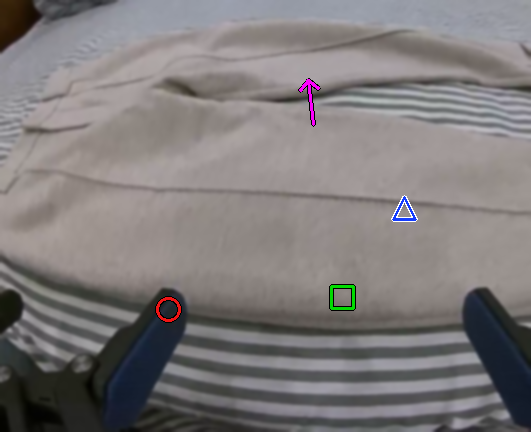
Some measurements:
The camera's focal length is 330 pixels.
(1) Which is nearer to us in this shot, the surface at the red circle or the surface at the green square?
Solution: Pretty sure it's the surface at the red circle.
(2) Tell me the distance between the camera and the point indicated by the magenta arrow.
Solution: That's 34 cm.
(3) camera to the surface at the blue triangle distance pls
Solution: Maybe 24 cm.
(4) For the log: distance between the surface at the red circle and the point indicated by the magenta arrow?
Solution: About 31 cm.
